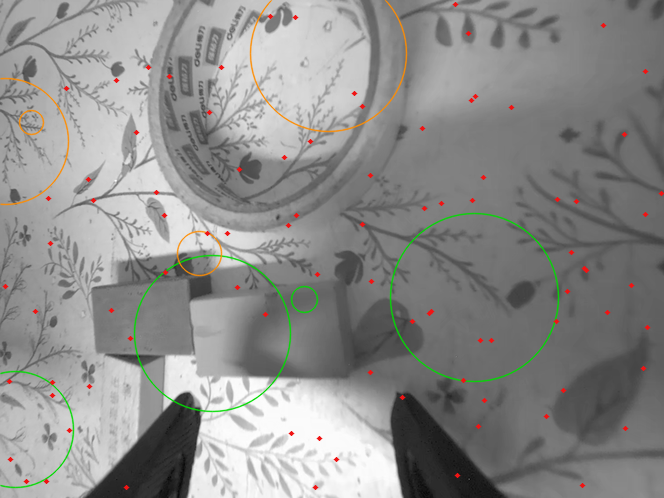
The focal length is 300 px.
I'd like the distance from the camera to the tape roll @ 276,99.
119 mm
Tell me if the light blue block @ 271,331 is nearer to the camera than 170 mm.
Yes
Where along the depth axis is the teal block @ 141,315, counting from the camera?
124 mm
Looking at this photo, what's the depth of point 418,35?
104 mm
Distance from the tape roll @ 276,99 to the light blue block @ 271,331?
85 mm
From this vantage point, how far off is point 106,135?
147 mm
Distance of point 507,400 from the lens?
102 mm
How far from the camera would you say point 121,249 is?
146 mm
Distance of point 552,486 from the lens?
100 mm
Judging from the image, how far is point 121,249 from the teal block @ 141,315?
44 mm
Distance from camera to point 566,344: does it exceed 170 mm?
No
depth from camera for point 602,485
97 mm
